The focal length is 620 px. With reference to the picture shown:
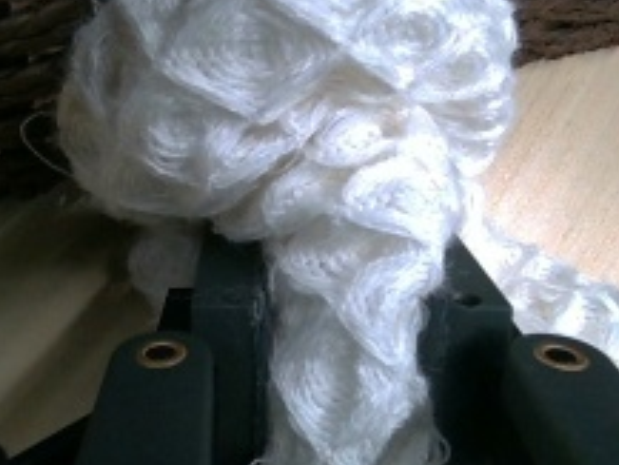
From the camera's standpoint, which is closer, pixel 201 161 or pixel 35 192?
pixel 201 161

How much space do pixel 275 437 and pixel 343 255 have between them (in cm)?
2.4

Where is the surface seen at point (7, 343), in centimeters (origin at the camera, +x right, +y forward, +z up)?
(-5.7, 11.3, -2.1)

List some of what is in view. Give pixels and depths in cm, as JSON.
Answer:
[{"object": "white cloth", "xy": [335, 172], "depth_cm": 7.4}]

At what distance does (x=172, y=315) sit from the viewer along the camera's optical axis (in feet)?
0.27

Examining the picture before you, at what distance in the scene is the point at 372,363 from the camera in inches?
2.86

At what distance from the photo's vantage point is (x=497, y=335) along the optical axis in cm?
7.7

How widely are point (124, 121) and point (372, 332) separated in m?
0.04

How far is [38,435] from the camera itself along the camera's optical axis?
110 millimetres

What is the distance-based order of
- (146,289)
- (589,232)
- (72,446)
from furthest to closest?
(589,232) → (146,289) → (72,446)

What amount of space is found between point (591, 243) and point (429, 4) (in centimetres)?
10.3

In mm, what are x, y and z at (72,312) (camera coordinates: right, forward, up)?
(-46, 117, -15)

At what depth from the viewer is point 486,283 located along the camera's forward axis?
3.23 inches

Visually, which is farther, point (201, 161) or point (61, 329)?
point (61, 329)

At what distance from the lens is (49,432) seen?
11.1cm

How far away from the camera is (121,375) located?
0.07m

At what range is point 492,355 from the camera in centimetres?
7.7
